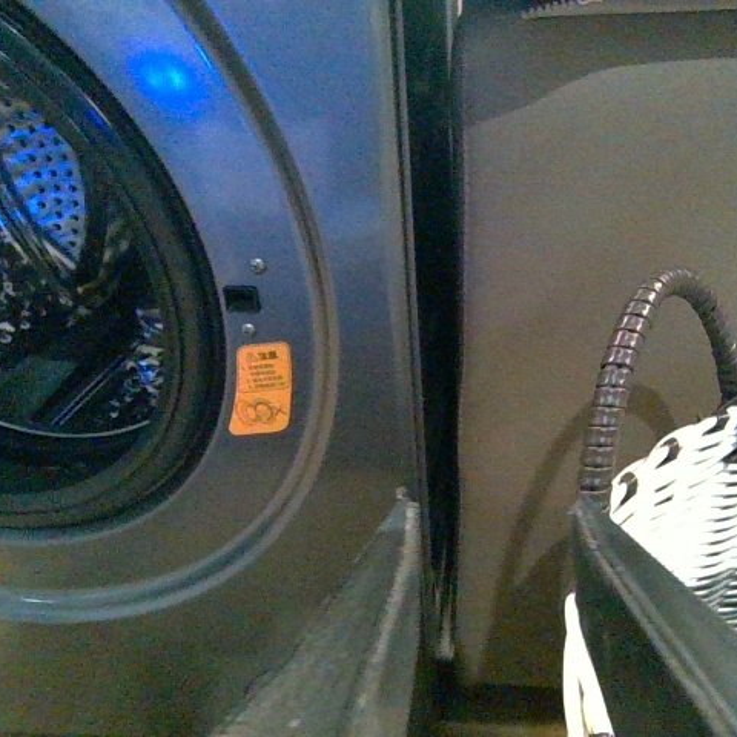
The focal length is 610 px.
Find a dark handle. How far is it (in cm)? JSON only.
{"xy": [679, 283], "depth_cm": 22.9}
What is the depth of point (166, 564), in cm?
42.9
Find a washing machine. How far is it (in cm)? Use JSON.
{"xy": [177, 376], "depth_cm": 35.2}
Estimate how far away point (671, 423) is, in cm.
36.1
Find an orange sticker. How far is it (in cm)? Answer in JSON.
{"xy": [263, 399], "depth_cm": 35.0}
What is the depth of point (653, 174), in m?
0.289
